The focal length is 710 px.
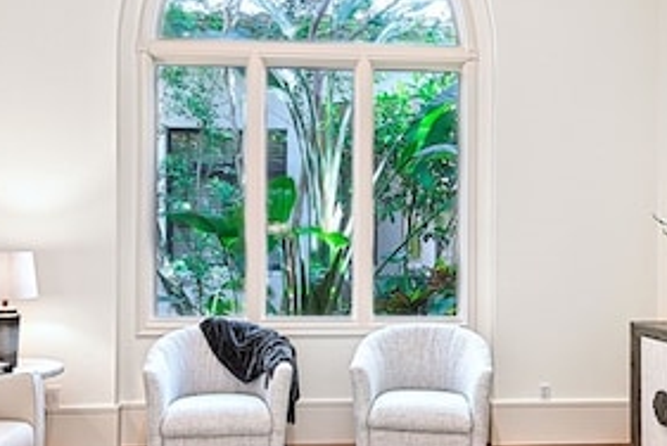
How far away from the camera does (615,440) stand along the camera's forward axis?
170 inches

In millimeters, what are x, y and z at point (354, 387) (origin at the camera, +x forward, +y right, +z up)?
(3758, 115, -870)

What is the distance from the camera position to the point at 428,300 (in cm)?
454

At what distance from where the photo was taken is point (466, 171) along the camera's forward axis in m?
4.48

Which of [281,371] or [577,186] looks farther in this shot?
[577,186]

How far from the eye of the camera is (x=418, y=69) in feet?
14.9

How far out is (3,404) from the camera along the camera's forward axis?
10.5 ft

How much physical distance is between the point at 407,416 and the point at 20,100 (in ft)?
9.33

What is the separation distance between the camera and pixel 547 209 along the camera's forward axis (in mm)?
4344

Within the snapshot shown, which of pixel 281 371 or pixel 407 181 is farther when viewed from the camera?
pixel 407 181

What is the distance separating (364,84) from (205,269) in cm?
152

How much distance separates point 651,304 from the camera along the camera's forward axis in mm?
4366

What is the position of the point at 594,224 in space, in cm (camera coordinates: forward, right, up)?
(437, 161, -1)

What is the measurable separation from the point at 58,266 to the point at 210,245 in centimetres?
89

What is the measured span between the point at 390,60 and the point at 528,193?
119cm

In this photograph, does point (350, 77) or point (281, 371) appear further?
point (350, 77)

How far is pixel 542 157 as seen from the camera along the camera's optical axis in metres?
4.35

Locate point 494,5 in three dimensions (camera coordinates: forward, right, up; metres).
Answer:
(4.36, 0.99, 1.33)

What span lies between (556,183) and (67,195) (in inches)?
115

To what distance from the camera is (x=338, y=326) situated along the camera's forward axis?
438 cm

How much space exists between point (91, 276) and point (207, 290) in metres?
0.69
